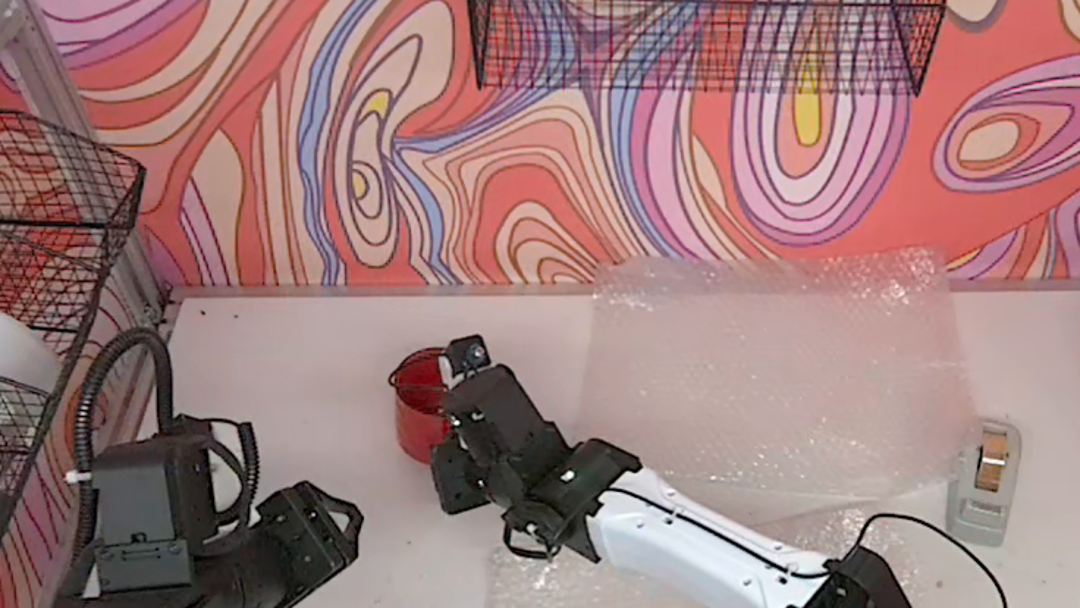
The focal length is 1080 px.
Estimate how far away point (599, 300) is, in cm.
120.1
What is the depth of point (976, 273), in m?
1.26
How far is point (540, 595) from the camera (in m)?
0.98
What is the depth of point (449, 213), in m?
1.19
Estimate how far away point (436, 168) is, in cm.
114.5
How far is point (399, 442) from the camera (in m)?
1.07
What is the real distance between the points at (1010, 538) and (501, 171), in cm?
63.8
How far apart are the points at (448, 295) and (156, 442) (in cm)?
64.6
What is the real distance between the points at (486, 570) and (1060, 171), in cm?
74.1
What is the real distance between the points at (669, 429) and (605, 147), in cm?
30.5
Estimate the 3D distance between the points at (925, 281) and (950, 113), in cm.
18.6
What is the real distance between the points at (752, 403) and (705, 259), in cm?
20.4
